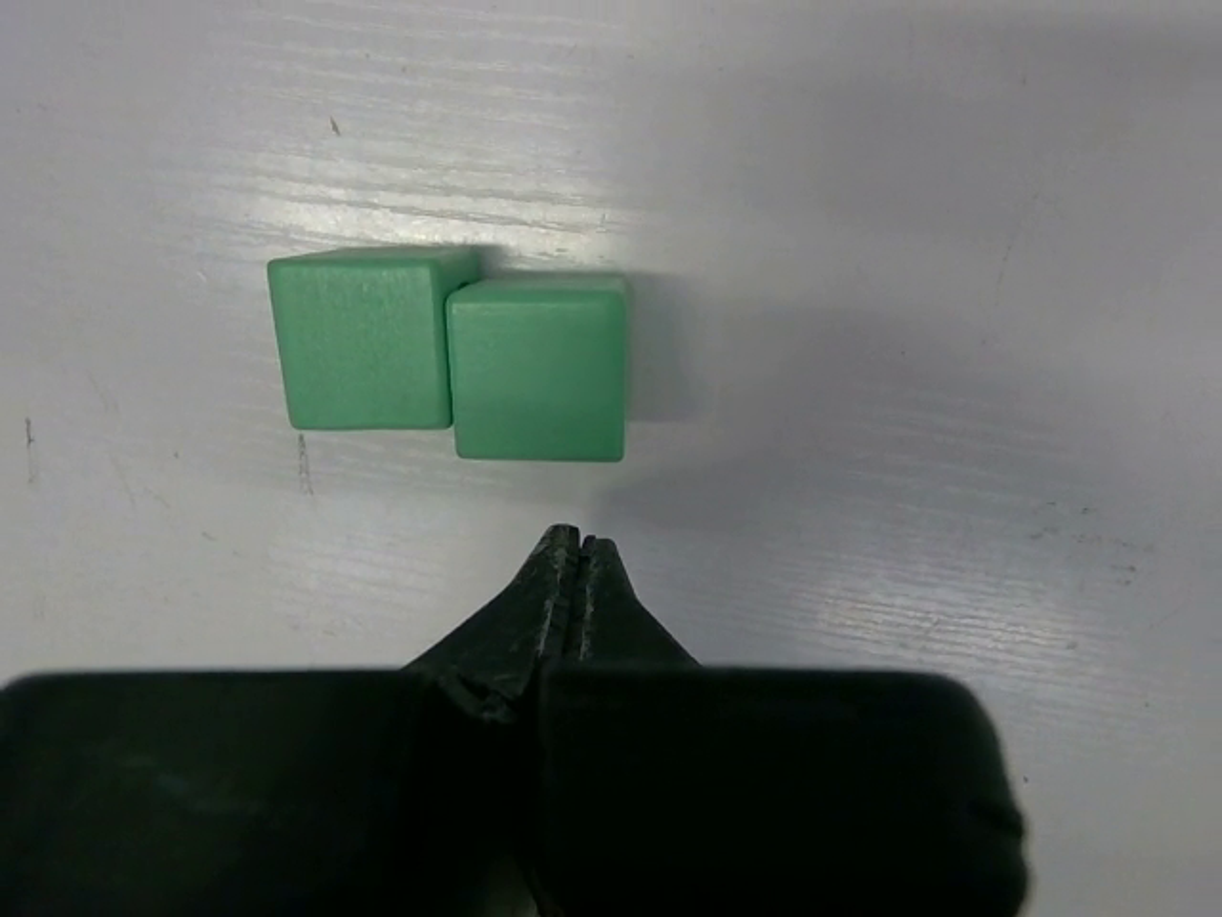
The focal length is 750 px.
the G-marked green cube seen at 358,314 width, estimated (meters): 0.029
